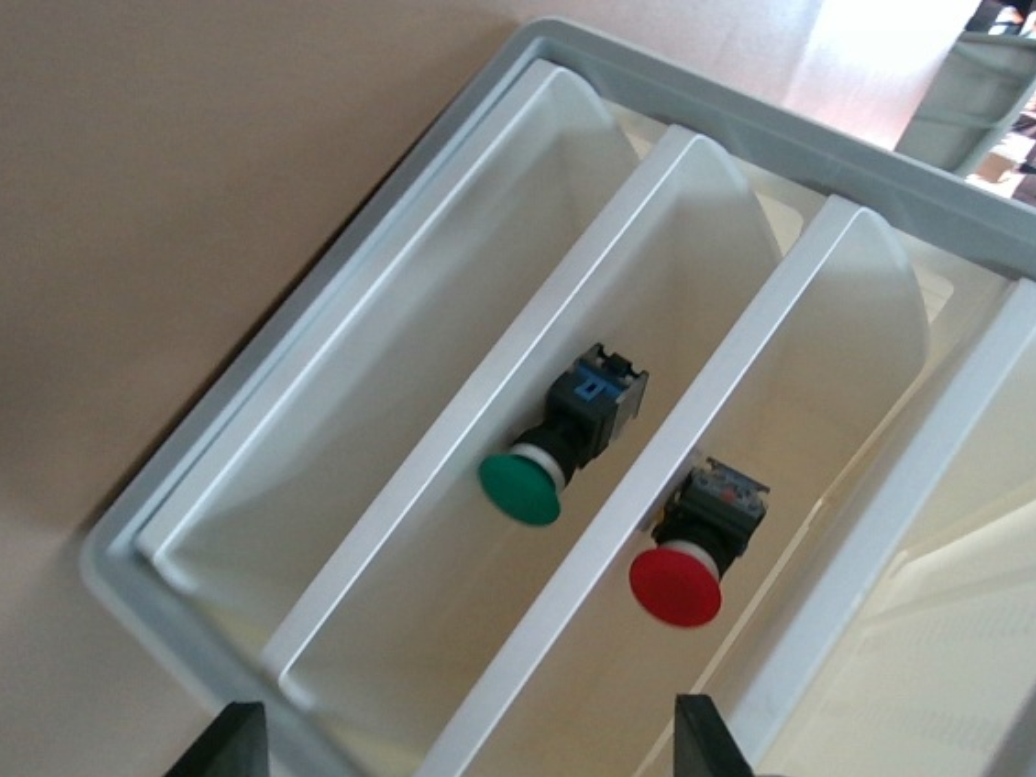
Judging by the image, how wide do you think the green-capped button at 519,486 is, in cm?

3.7 cm

Would you mind estimating how wide the red-capped button at 679,590 is, in cm?

3.8 cm

Tell me the distance between the red-capped button at 679,590 and the green-capped button at 519,486. Use cm.

7.7 cm

